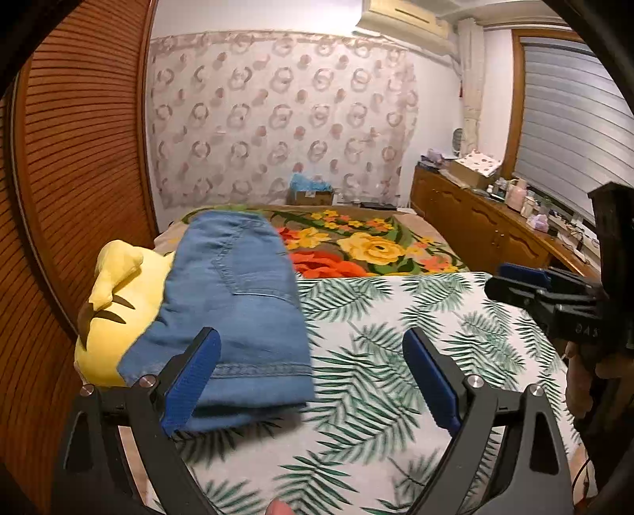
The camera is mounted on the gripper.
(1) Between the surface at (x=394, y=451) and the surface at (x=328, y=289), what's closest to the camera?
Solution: the surface at (x=394, y=451)
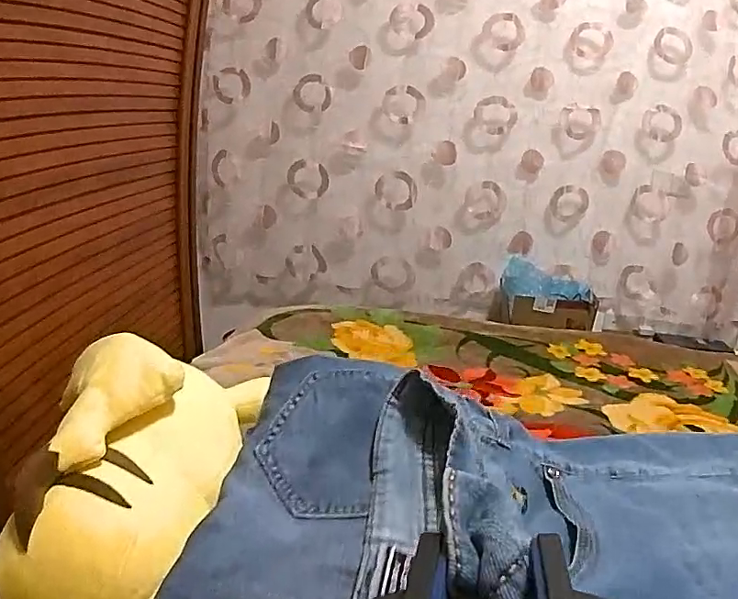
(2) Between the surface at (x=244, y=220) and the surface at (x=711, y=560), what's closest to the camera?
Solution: the surface at (x=711, y=560)
